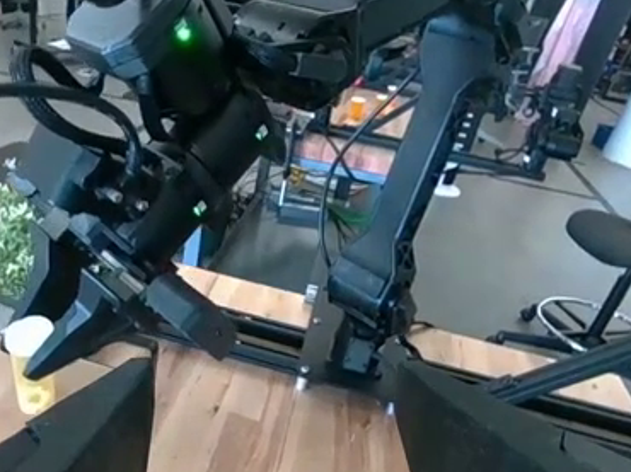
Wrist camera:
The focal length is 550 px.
- distance camera to the yellow bottle near column 29, row 331: 0.327m
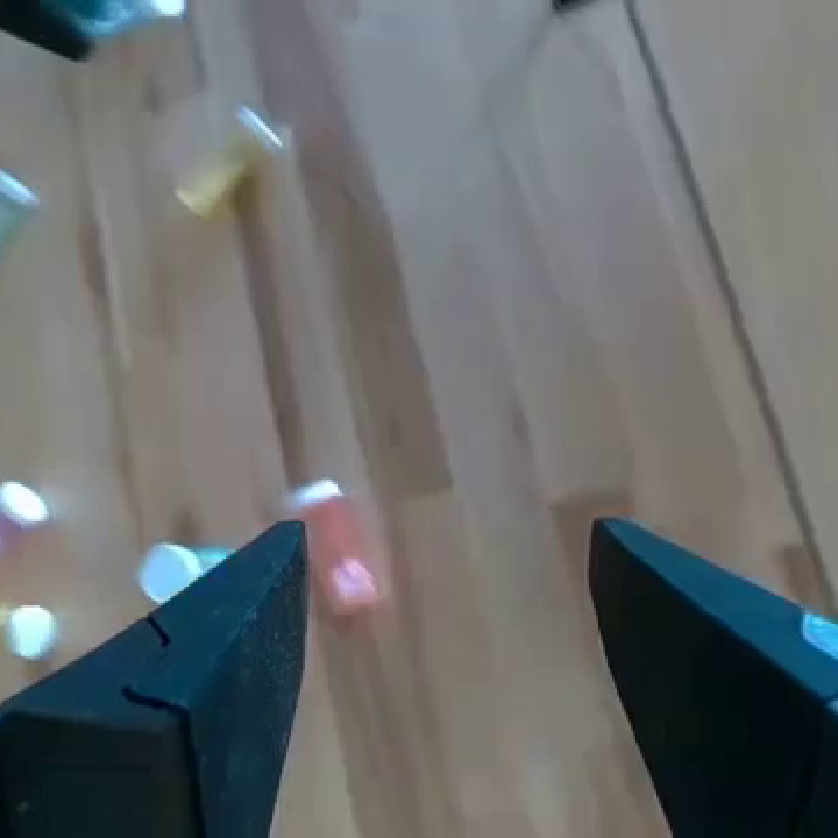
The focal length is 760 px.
- distance camera to the white cap near column 159, row 578: 0.351m
